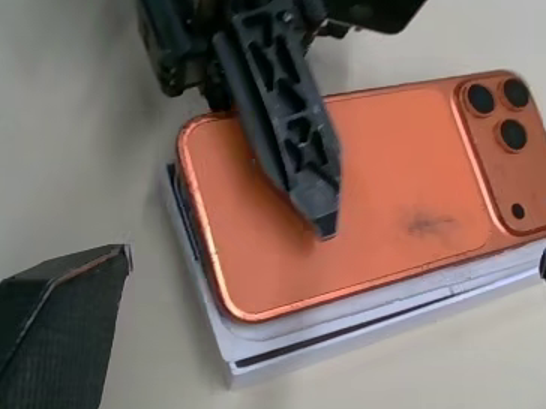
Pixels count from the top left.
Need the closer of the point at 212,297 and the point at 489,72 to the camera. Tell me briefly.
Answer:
Should be the point at 212,297.
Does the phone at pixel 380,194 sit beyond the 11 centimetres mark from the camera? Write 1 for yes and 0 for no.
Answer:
1
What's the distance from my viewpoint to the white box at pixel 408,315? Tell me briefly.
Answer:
Roughly 21.9 centimetres.
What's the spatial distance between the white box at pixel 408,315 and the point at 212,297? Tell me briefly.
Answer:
Close to 7.5 centimetres.
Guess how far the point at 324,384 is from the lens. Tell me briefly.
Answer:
It's 21.7 centimetres away.
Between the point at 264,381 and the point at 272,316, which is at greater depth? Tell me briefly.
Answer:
The point at 264,381 is the farther one.
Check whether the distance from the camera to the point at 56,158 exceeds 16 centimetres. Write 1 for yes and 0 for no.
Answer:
1
